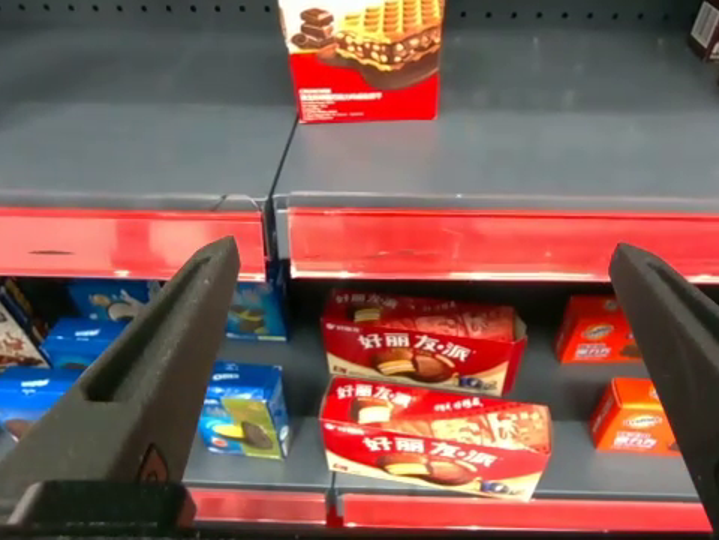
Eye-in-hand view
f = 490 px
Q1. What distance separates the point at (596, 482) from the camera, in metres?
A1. Looks like 0.536m.

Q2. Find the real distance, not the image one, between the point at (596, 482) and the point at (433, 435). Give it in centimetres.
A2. Approximately 21.7cm.

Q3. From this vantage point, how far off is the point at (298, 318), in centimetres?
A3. Approximately 72.3cm.

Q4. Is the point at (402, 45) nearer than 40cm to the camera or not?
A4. Yep

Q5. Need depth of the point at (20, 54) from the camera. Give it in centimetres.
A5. Roughly 44.8cm from the viewpoint.

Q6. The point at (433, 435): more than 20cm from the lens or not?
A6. Yep

